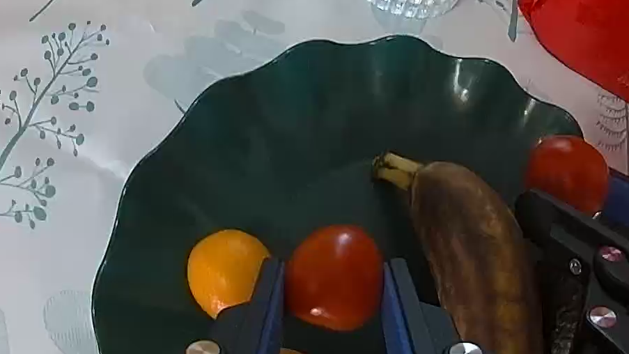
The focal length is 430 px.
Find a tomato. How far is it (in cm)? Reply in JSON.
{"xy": [335, 272], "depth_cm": 11.0}
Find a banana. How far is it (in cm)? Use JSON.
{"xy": [474, 250], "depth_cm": 13.0}
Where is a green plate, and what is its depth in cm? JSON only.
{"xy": [273, 152], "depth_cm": 17.7}
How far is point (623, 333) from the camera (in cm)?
7.0
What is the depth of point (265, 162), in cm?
17.5
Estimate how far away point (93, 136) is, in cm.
17.8
